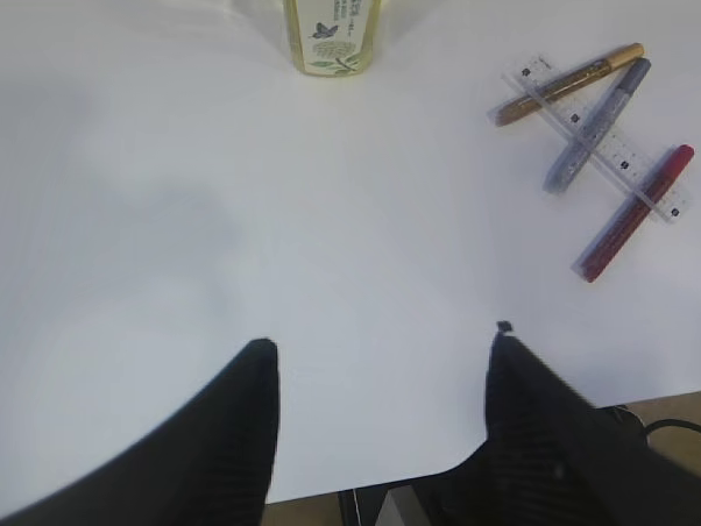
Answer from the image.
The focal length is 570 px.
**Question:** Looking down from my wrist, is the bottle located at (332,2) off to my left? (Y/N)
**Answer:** Y

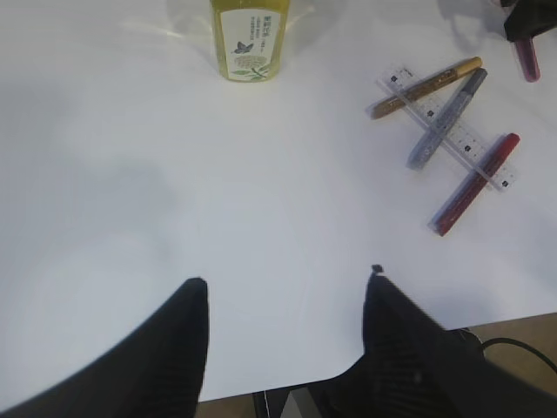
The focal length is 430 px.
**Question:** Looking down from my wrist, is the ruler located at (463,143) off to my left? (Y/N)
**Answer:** N

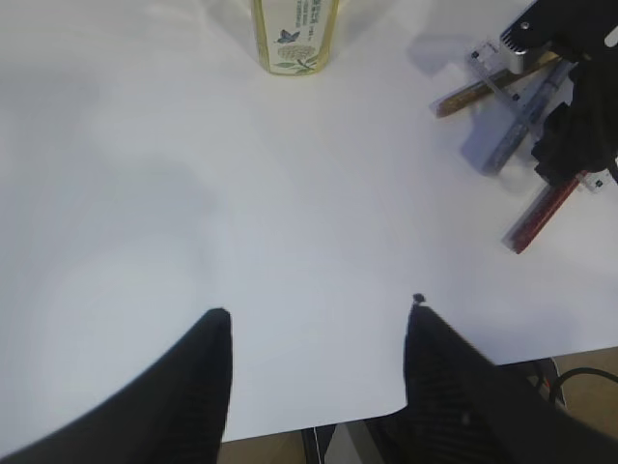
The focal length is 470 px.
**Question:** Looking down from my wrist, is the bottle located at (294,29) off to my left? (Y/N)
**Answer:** Y

